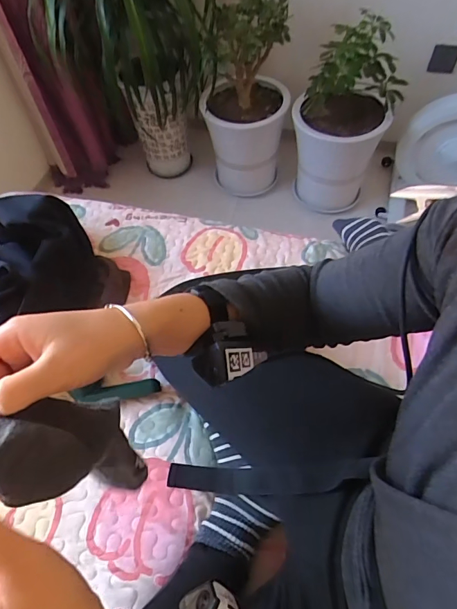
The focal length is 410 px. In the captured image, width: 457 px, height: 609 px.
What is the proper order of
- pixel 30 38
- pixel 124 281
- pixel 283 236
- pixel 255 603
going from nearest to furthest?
pixel 255 603
pixel 124 281
pixel 283 236
pixel 30 38

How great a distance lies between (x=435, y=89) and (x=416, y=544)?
174.9 cm

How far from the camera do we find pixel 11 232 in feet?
2.41

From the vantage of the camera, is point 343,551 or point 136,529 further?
point 136,529

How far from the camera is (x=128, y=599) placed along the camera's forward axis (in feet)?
1.71

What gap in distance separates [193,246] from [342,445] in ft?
1.53

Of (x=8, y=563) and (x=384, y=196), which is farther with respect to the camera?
(x=384, y=196)

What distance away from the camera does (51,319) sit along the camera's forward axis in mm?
275

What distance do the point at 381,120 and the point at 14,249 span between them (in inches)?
46.98

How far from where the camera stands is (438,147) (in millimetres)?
1401

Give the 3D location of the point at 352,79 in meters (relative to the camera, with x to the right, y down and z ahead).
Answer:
(0.389, -0.707, 1.264)

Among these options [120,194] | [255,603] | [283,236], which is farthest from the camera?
[120,194]

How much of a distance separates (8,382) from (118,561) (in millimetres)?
421

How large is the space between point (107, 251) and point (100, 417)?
0.53 m

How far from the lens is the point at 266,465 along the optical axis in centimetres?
51.4

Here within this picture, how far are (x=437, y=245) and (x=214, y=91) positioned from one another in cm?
154.4

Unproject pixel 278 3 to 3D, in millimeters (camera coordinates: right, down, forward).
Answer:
(157, -943, 1254)

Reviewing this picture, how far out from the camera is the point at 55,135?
5.060 ft

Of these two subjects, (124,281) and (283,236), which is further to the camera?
(283,236)

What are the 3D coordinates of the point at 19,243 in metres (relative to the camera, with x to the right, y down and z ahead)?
(-0.390, -0.114, 0.751)

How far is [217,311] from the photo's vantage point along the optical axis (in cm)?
34.5

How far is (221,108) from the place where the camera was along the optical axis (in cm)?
168.6

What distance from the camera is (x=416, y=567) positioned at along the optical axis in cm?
24.9
